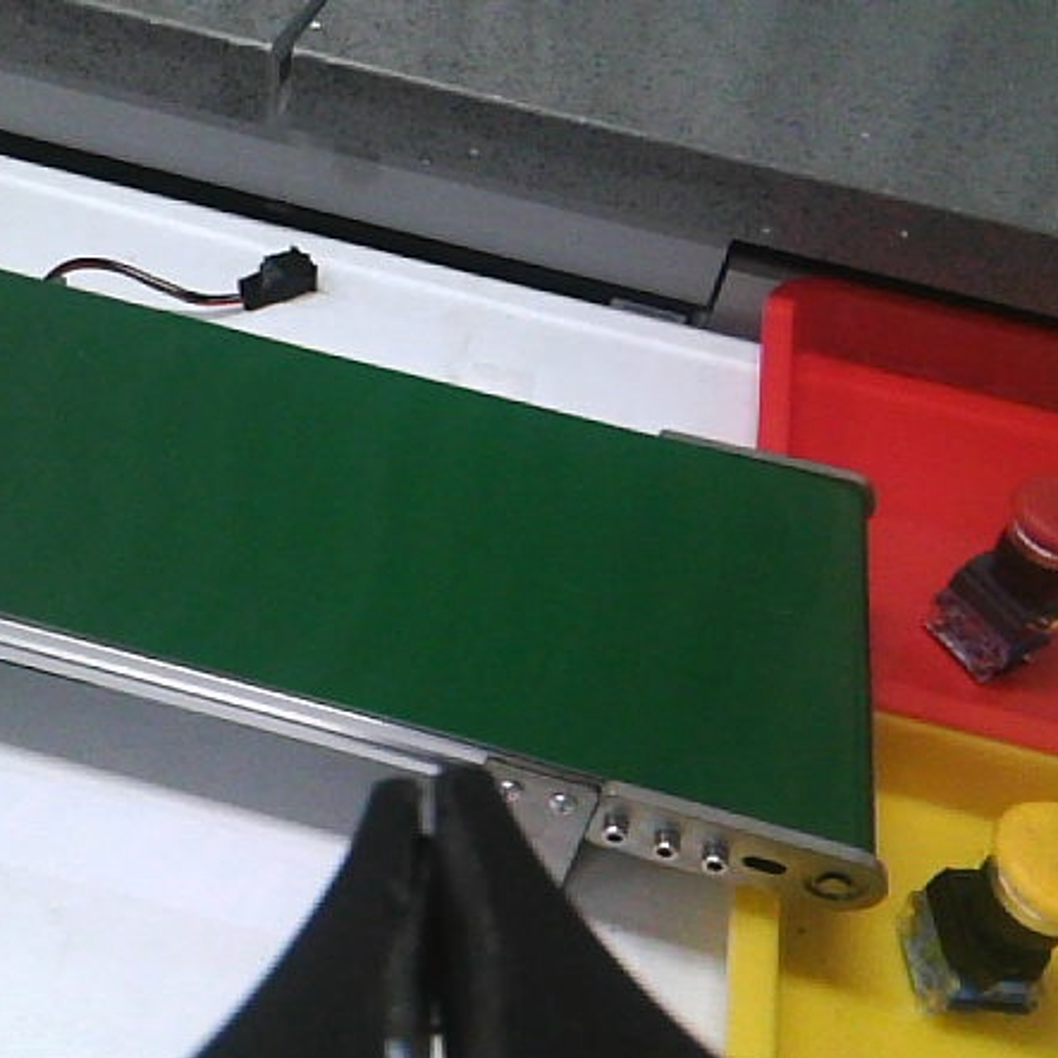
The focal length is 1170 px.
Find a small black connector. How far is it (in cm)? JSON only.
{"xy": [290, 275], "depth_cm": 56.3}
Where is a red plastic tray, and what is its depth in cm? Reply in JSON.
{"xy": [951, 404], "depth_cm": 56.9}
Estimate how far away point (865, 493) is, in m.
0.42
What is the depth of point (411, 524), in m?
0.38
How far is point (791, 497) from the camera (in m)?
0.41
